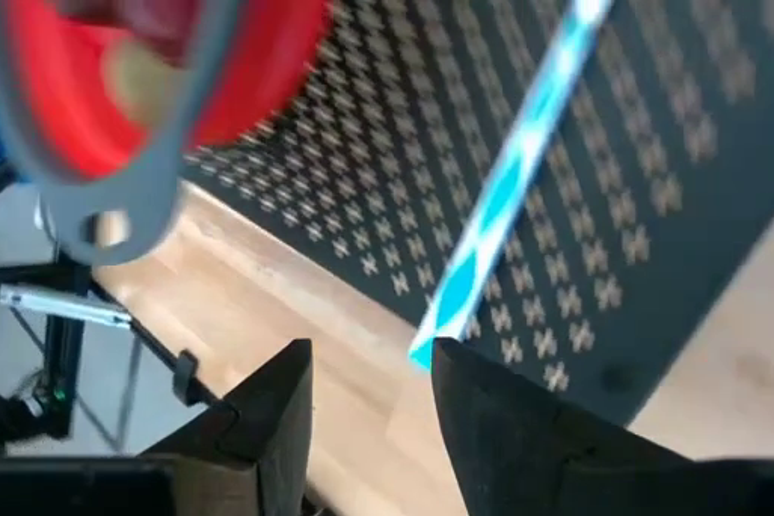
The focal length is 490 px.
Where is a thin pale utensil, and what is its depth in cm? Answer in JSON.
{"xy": [518, 168], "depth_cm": 14.9}
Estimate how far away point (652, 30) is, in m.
0.130
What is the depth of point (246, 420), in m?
0.067
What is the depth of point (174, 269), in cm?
52.3
